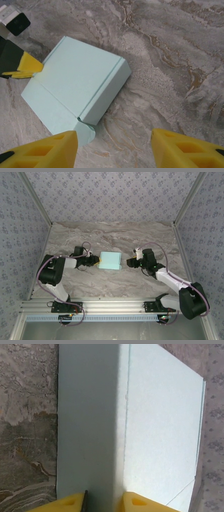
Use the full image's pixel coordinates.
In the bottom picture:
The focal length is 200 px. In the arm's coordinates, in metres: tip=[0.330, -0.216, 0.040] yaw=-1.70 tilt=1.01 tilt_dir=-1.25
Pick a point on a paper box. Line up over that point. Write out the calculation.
Paper box: pixel (162, 420)
Going straight down, the gripper lands at: (62, 491)
Gap right in the image ~ 0.040 m
Gap up in the image ~ 0.039 m
Image right, in the arm's axes = (cos(yaw), sin(yaw)) = (cos(-1.70), sin(-1.70)) = (-0.129, -0.992)
Image up, in the arm's axes = (-sin(yaw), cos(yaw)) = (0.992, -0.129)
Move = gap right * image right + gap up * image up = 0.040 * (-0.129, -0.992) + 0.039 * (0.992, -0.129) = (0.034, -0.045) m
Target = tip + move = (0.330, -0.216) + (0.034, -0.045) = (0.364, -0.261) m
Length of the move = sqrt(0.034**2 + (-0.045)**2) = 0.056 m
Lined up already (within 0.02 m)? 0.056 >= 0.02, so no
